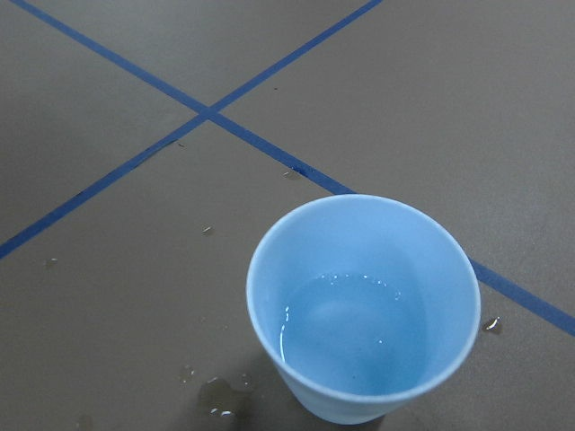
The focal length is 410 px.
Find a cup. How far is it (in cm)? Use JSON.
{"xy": [362, 291], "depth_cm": 20.2}
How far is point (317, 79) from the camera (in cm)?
34.8
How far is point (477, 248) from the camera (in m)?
0.242
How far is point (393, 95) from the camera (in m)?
0.331
